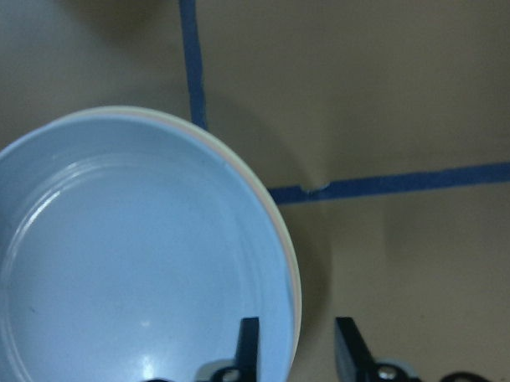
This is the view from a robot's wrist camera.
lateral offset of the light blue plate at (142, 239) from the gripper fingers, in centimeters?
8.4cm left
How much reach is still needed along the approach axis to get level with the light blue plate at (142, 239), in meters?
0.066m
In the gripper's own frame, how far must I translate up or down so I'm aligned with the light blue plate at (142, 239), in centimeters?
2.9cm up
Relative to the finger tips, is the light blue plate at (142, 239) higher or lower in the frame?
higher
